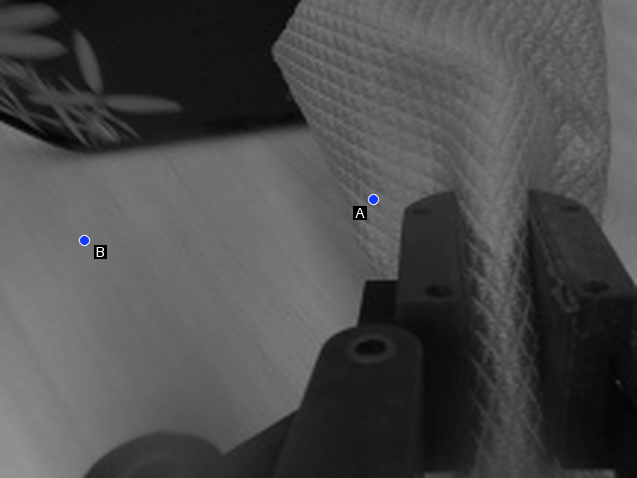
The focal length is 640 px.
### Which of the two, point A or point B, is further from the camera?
Point B.

